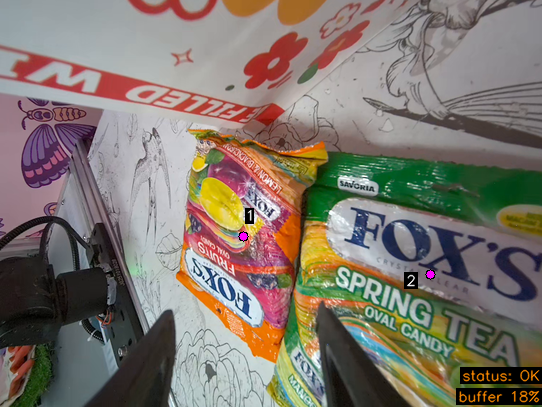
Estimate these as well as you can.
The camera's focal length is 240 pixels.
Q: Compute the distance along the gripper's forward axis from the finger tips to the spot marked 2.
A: 22mm.
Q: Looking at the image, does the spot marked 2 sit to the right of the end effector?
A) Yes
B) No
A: A) Yes
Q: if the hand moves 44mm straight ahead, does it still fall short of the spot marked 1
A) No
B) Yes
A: B) Yes
